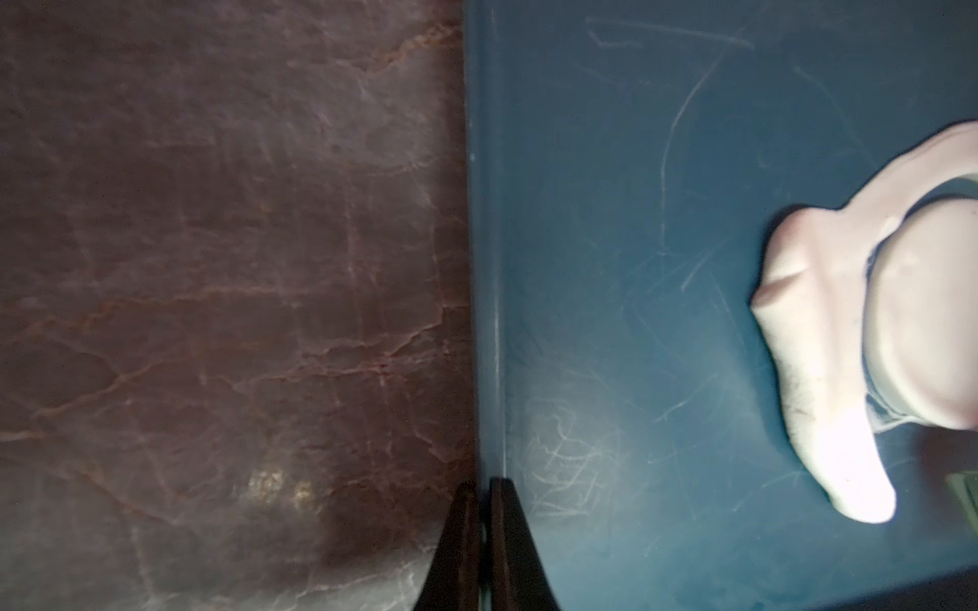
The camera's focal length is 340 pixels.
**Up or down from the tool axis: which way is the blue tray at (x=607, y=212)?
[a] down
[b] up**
b

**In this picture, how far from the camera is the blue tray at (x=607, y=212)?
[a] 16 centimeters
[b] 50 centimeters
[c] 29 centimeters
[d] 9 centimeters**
d

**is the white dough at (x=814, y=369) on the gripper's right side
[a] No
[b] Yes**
b

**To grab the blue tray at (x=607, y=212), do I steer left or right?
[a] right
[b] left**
a

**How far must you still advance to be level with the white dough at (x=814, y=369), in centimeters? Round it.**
2 centimeters

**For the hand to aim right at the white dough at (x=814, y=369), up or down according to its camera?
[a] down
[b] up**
b

